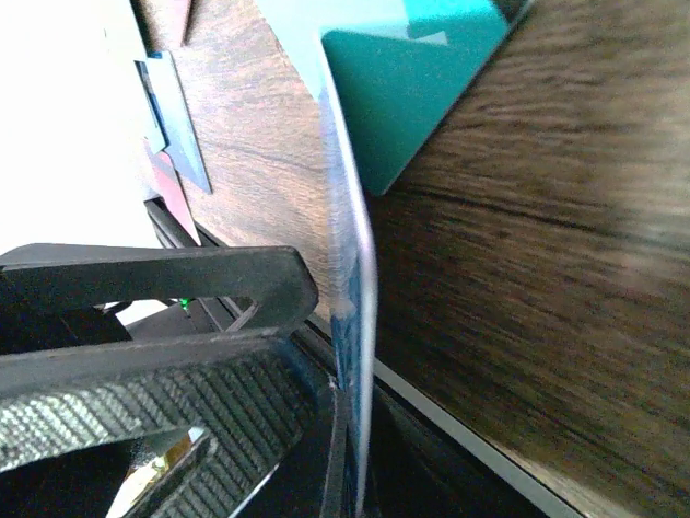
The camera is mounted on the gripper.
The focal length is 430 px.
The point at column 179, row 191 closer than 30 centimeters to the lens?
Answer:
Yes
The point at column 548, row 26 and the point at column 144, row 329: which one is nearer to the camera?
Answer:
The point at column 548, row 26
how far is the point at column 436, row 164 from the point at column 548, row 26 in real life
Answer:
Approx. 2.1 centimeters
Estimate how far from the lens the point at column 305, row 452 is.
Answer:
Approx. 6.4 centimeters
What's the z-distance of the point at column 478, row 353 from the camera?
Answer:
Approx. 6.3 centimeters
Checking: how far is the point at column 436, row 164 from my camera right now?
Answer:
Approx. 5.5 centimeters
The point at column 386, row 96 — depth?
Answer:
Approx. 5.8 centimeters
